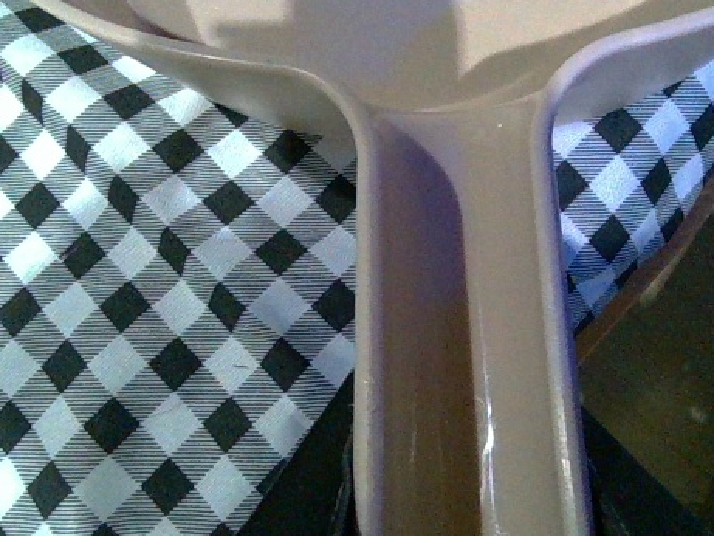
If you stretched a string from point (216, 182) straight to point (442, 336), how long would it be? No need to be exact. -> 9 cm
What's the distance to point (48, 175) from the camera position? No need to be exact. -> 17 cm
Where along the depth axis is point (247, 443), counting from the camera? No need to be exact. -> 15 cm
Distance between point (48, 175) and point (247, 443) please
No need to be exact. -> 9 cm
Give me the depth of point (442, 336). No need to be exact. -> 9 cm
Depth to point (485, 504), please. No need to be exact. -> 8 cm
